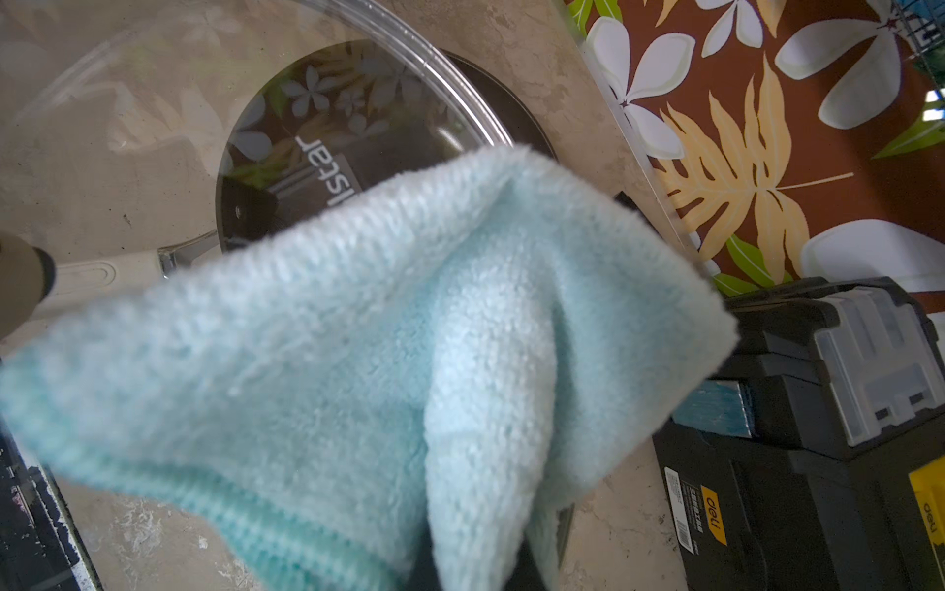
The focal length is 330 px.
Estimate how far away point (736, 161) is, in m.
0.416
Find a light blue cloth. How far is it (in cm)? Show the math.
Pixel: (357, 357)
Endpoints: (178, 507), (708, 284)
Apparent size = √((708 − 178)² + (507 − 284)²) = 575 px
Physical size ≈ 10.0 cm
Distance = focal length × physical size ÷ apparent size = 330 × 10.0 ÷ 575 = 5.7 cm
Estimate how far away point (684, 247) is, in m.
0.501
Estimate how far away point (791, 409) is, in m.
0.261
